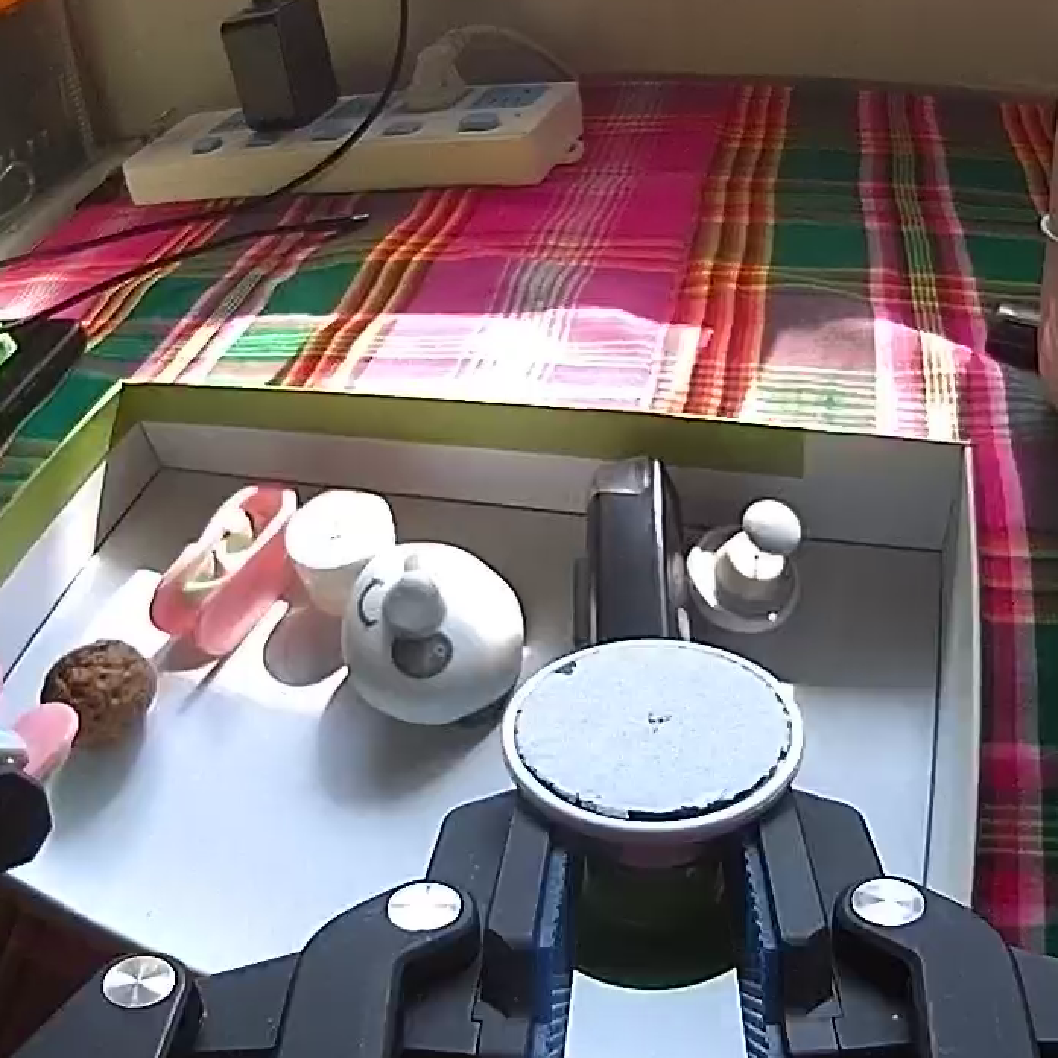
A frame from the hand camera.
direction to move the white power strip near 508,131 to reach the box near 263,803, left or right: left
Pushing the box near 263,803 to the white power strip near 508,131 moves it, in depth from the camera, farther
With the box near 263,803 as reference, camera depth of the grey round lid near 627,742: closer.
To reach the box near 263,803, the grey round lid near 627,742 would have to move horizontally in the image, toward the left.
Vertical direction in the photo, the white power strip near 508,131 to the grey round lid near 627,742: down.
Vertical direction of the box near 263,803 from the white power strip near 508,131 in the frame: down
